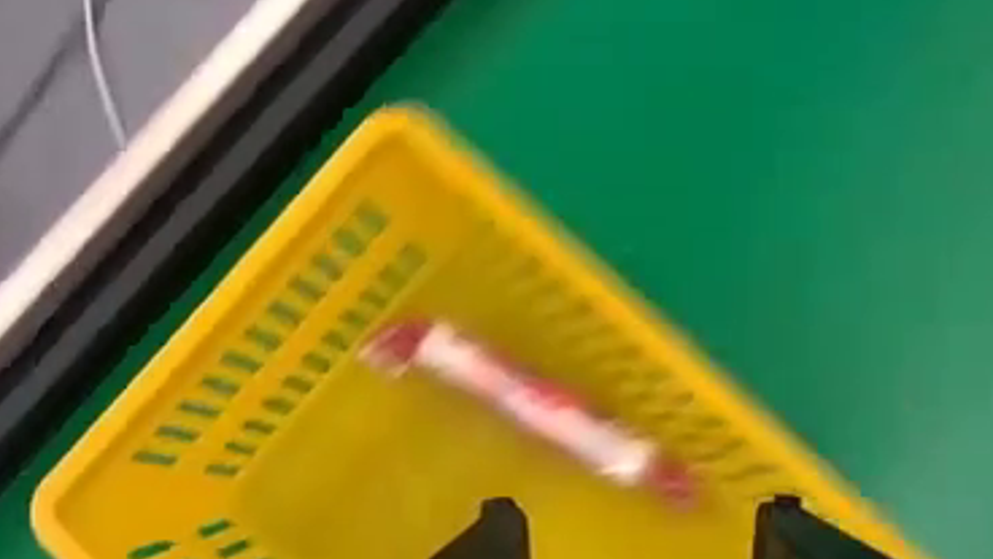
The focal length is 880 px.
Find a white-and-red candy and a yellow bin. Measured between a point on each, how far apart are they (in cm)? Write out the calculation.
White-and-red candy: pixel (503, 401), depth ≈ 21.1 cm
Yellow bin: pixel (317, 514), depth ≈ 22.2 cm
Gap across the image ≈ 5.6 cm
Depth gap = 22.2 - 21.1 = 1.1 cm
Straight-line distance = √(gap across the image² + depth gap²) = √(5.6² + 1.1²) = 5.7 cm
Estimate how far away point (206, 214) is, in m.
0.221
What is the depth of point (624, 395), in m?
0.210
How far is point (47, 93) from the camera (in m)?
1.125
